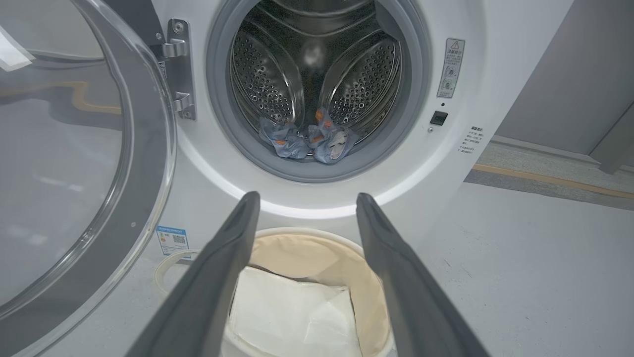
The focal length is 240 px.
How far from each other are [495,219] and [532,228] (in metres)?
0.167

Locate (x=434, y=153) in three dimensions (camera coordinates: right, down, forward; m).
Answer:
(0.213, -0.038, 0.438)

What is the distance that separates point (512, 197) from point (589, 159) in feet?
2.935

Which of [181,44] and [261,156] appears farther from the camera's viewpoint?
[261,156]

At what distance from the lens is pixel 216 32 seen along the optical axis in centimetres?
32.9

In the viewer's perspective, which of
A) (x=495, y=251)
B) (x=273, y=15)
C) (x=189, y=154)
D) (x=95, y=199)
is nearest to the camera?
(x=95, y=199)

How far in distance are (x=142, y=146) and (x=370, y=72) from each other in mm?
629

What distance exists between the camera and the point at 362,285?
50.8 cm

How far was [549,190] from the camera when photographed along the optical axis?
128.2 cm

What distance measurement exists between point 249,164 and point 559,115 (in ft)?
5.926

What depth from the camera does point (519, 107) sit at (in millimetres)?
1318

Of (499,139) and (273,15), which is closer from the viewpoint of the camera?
(273,15)

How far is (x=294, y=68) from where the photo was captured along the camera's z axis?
0.713m

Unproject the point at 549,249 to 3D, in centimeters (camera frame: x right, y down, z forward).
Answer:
(90.3, 28.9, 91.5)

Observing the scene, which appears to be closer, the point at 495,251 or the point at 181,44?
the point at 181,44

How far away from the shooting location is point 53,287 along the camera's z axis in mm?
234

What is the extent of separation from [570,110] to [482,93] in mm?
1581

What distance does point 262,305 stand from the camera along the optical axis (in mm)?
482

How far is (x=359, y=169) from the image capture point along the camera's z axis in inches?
18.17

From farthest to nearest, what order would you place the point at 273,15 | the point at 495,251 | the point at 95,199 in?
the point at 495,251
the point at 273,15
the point at 95,199

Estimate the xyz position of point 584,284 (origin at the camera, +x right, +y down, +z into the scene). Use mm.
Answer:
(935, 380, 801)

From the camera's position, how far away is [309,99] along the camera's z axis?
2.521 feet

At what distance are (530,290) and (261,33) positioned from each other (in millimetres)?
1113
